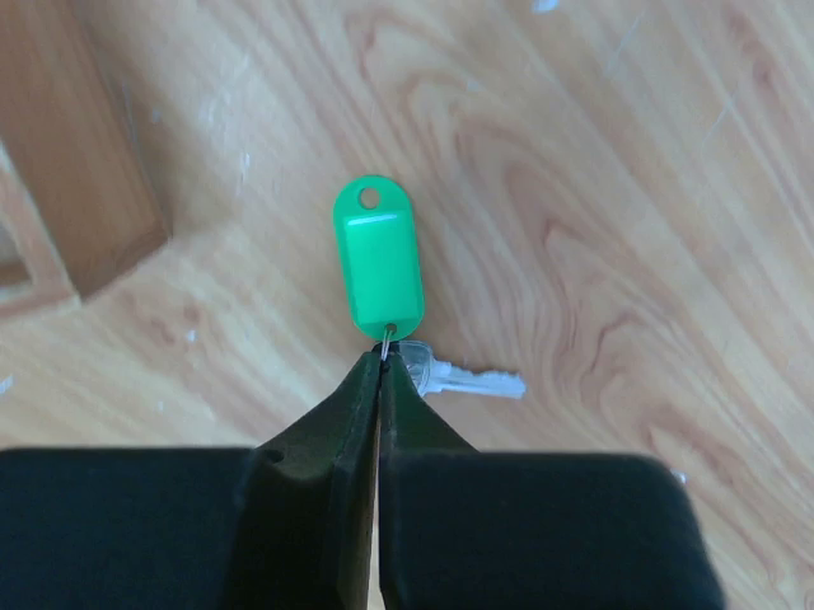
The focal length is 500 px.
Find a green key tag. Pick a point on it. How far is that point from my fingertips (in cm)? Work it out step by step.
Where the fingertips would meet: at (381, 367), depth ≈ 14.9 cm
Green key tag: at (374, 225), depth ≈ 13.7 cm
Ahead = object depth − fingertip depth = 13.7 − 14.9 = -1.2 cm
Right of the fingertips ≈ -0.1 cm
Down from the fingertips ≈ -4.1 cm
Distance = √(ahead² + right² + down²) = √((-1.2)² + (-0.1)² + (-4.1)²) = 4.3 cm
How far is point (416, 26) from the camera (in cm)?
12.2
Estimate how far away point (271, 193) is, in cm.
13.6
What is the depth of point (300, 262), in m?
0.144
